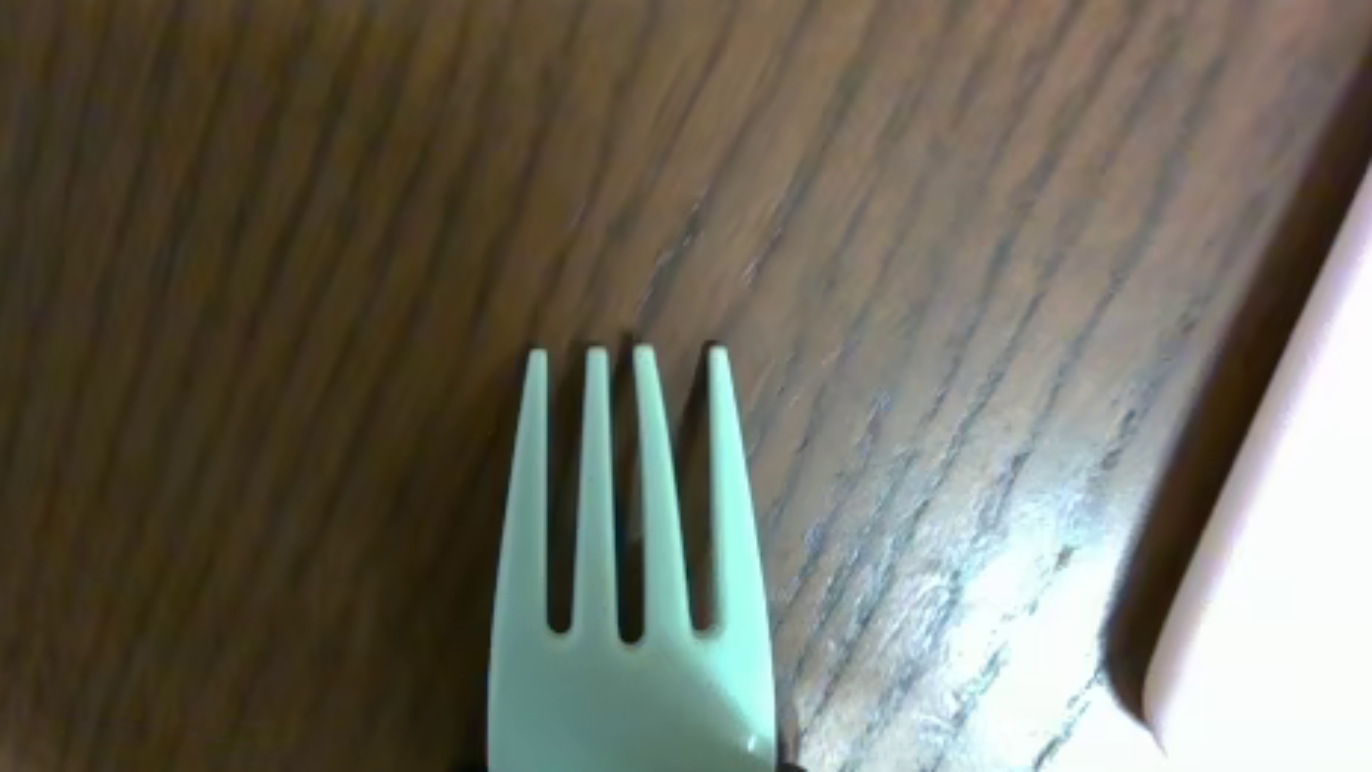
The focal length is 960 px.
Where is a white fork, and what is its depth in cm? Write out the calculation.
Pixel: (628, 720)
Endpoints: (489, 686), (773, 686)
Apparent span = 773 - 489 = 284 px
True span: about 2.5 cm
Distance from the camera = focal length * true span / apparent span = 960 * 2.5 / 284 = 8.5 cm
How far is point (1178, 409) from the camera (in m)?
0.085
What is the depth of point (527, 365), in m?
0.083
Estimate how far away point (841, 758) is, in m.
0.096
